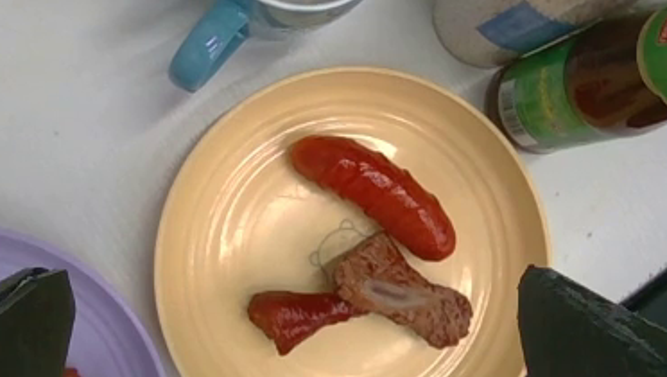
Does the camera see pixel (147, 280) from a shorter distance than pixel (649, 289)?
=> Yep
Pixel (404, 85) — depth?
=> 39.2 cm
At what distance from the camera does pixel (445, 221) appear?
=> 39.2 cm
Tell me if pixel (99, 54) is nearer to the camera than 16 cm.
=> Nope
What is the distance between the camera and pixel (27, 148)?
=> 37.3 cm
